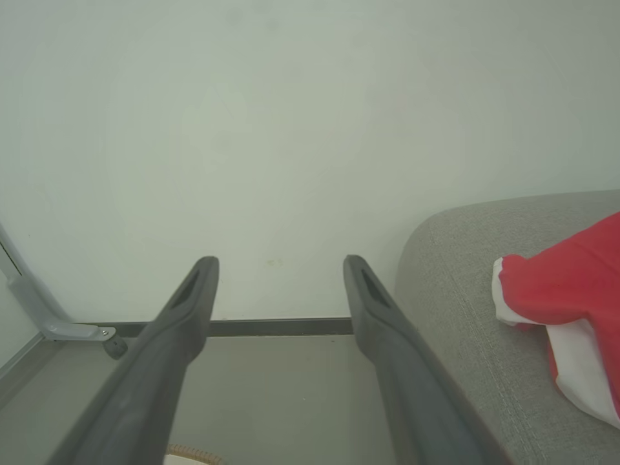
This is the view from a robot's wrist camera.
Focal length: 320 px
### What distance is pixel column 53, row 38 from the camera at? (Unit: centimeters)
49 cm

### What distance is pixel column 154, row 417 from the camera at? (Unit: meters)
0.06 m

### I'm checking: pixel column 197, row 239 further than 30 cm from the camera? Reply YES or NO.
YES

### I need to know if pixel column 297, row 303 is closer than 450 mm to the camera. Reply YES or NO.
NO

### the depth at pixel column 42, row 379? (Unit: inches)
27 in

